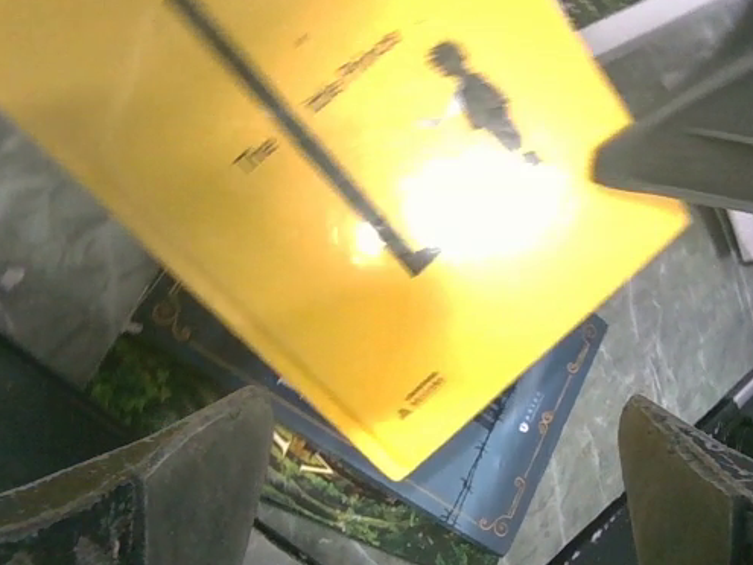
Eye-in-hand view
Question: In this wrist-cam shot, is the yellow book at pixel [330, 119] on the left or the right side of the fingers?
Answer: left

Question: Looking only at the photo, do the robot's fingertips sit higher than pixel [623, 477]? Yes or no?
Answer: Yes.

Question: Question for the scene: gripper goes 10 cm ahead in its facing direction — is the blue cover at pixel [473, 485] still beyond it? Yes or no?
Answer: no

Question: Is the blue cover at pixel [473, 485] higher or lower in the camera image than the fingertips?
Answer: Lower.

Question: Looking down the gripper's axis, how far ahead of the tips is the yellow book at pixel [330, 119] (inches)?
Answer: Roughly 3.9 in.

